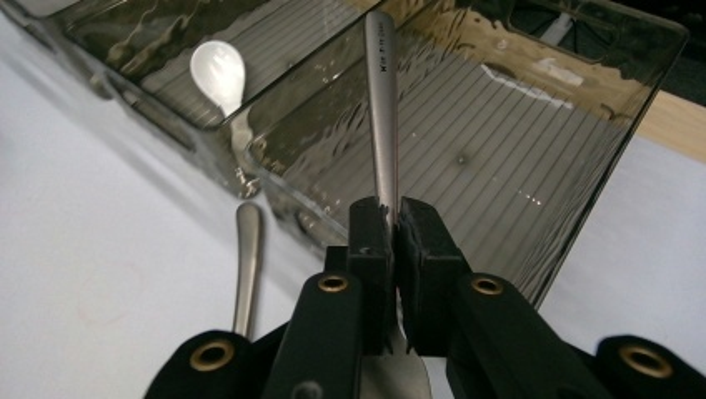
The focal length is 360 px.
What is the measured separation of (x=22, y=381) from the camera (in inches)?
7.94

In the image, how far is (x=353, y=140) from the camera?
0.926ft

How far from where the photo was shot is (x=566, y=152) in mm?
281

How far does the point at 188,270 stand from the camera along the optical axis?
9.20 inches

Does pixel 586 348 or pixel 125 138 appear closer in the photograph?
pixel 586 348

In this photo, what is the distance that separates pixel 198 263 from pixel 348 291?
0.652ft

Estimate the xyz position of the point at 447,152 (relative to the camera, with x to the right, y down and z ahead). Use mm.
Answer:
(73, -37, 281)

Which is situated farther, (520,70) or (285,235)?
(520,70)

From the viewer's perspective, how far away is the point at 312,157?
249 mm

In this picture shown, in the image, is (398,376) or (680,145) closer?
(398,376)

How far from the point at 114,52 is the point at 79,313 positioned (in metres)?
0.20

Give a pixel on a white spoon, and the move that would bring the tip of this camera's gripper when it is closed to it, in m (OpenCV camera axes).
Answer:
(217,75), offset (-0.122, -0.111, 0.191)

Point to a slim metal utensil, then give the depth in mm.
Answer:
(380, 108), 112 mm

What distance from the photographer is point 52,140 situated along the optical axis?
293 millimetres

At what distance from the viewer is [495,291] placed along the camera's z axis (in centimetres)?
6.7

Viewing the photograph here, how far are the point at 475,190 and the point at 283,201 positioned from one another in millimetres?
143

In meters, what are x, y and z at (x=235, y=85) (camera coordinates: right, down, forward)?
(-0.098, -0.096, 0.302)

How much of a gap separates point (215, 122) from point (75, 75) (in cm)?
13.1

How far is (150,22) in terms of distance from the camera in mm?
295
